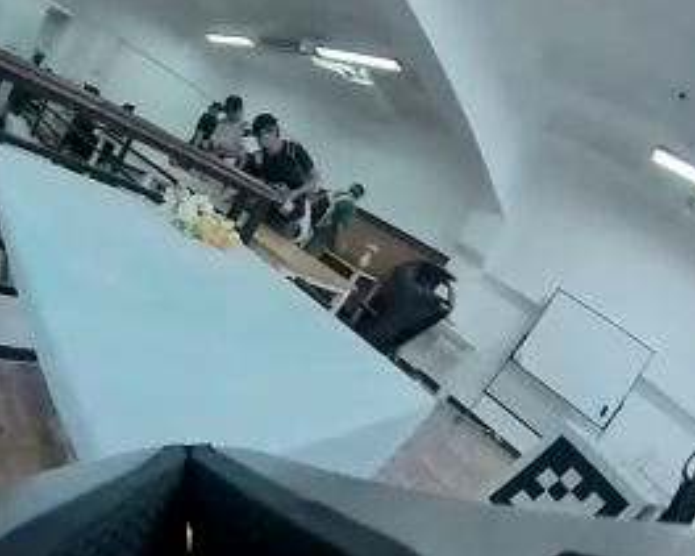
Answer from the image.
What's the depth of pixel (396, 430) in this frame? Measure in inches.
Somewhere near 37.3 inches.
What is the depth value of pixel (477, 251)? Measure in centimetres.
About 486.4 centimetres.
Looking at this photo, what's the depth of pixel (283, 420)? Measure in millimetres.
Around 518 millimetres.
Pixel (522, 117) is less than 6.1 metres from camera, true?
Yep
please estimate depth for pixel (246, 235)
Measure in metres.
The camera is 1.840 metres from pixel (246, 235).
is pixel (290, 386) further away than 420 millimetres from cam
Yep
